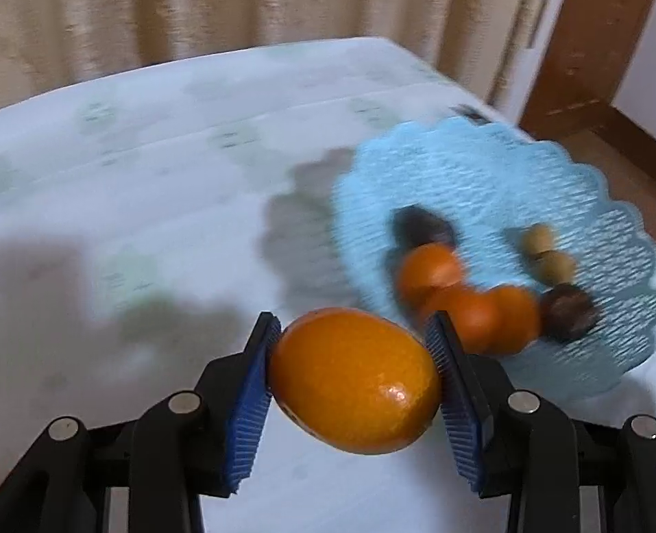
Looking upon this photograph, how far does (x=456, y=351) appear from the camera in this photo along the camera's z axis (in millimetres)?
95

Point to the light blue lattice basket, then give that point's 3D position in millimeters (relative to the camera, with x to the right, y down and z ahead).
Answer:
(495, 172), at (129, -71, 303)

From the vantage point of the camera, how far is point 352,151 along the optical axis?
0.34m

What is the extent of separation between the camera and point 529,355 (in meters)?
0.23

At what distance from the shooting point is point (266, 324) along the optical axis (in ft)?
0.37

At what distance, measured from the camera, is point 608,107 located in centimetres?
190.3

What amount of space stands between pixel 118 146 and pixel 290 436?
274 mm

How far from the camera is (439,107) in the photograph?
1.344 ft

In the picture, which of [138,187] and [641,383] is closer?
[641,383]

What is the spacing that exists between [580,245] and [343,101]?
0.26 meters

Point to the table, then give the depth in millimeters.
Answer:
(151, 172), 305 millimeters

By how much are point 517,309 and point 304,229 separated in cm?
14.7

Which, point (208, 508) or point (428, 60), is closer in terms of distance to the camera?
point (208, 508)

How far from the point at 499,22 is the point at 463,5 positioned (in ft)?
0.33

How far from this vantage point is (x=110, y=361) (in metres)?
0.21

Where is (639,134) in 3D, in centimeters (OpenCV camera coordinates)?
(176.7, -69.8, 182.9)

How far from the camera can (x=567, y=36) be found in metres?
1.23

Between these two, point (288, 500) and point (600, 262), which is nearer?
point (288, 500)

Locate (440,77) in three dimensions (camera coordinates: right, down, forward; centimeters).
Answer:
(13.5, -22.7, 46.0)
